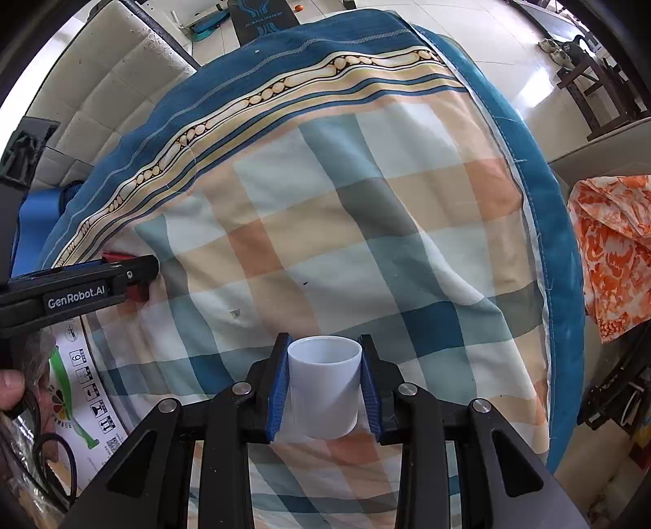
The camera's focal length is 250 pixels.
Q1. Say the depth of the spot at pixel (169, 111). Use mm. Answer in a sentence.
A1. The estimated depth of the spot at pixel (169, 111) from the camera is 127 mm.

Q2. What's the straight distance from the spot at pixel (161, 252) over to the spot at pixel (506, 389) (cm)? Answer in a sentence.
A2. The real-world distance between the spot at pixel (161, 252) and the spot at pixel (506, 389) is approximately 24.4 cm.

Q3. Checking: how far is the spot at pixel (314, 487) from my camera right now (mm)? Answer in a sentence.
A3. The spot at pixel (314, 487) sits 146 mm from the camera.

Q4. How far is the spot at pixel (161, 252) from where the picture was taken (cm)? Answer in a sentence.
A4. The camera sees the spot at pixel (161, 252) at a depth of 14.8 cm.

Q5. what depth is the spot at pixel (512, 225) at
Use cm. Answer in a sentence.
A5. In camera coordinates, the spot at pixel (512, 225) has a depth of 9.9 cm.

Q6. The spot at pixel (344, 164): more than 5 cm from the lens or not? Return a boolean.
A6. true

